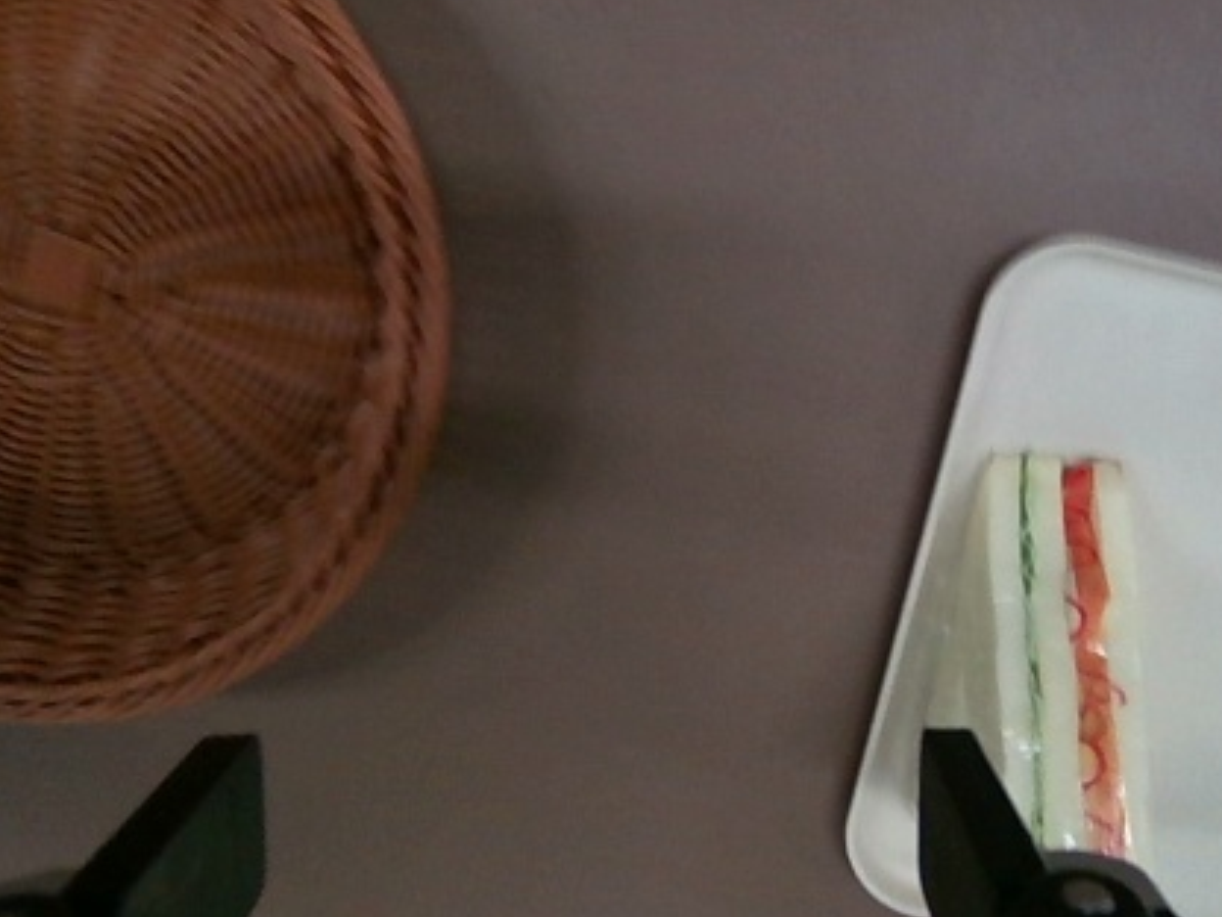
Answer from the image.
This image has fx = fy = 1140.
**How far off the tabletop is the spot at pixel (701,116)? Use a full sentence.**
Relative to the tabletop, the height of the spot at pixel (701,116) is 0.0 centimetres.

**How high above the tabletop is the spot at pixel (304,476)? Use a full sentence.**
Relative to the tabletop, the height of the spot at pixel (304,476) is 1.6 centimetres.

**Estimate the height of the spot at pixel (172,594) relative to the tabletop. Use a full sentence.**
Relative to the tabletop, the height of the spot at pixel (172,594) is 2.2 centimetres.

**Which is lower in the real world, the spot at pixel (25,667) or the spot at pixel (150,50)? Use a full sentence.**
Of the spot at pixel (25,667) and the spot at pixel (150,50), the spot at pixel (150,50) is lower.

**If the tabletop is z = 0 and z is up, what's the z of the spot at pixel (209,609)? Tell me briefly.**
The spot at pixel (209,609) is 3.5 centimetres above the tabletop.

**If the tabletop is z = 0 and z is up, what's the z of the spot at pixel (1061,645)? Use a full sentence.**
Measured up from the tabletop, the spot at pixel (1061,645) is at 4.8 centimetres.

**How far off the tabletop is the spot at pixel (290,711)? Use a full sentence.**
Relative to the tabletop, the height of the spot at pixel (290,711) is 0.0 centimetres.

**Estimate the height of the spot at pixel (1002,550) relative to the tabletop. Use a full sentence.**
Relative to the tabletop, the height of the spot at pixel (1002,550) is 2.5 centimetres.

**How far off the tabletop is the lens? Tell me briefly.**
The camera is 40.3 centimetres above the tabletop.

